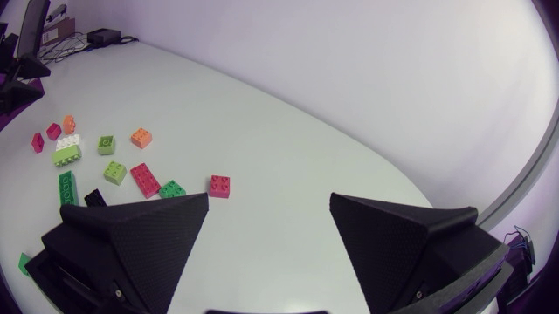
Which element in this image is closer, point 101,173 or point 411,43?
point 101,173

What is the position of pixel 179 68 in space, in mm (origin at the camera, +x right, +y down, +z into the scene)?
(-317, -269, 591)

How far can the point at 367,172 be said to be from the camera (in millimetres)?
487

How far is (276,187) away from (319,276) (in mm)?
176

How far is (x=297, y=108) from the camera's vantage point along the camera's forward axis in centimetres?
63.6

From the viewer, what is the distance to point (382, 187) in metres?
0.459

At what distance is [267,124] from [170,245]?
0.444 m

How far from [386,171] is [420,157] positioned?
0.164m

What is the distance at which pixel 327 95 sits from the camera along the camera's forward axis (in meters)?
0.574

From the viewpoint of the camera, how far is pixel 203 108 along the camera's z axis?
46.8 centimetres

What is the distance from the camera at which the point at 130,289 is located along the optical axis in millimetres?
39

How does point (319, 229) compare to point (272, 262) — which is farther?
point (319, 229)

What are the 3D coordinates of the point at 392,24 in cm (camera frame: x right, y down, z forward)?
(31.7, -32.2, 37.9)

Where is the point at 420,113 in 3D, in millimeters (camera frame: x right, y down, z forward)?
(445, -100, 470)

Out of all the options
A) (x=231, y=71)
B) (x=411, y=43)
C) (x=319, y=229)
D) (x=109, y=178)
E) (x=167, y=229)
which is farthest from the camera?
(x=231, y=71)

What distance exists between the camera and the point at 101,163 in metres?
0.262

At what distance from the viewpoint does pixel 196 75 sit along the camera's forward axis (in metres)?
0.587

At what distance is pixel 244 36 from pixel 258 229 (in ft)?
1.833

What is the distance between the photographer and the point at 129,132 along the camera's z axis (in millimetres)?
336

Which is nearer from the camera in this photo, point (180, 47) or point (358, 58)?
point (358, 58)

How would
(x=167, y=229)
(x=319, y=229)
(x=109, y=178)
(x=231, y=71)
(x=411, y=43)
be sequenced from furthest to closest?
(x=231, y=71) > (x=411, y=43) > (x=319, y=229) > (x=109, y=178) > (x=167, y=229)

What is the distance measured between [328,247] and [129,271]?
12.67 inches

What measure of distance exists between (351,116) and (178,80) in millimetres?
540
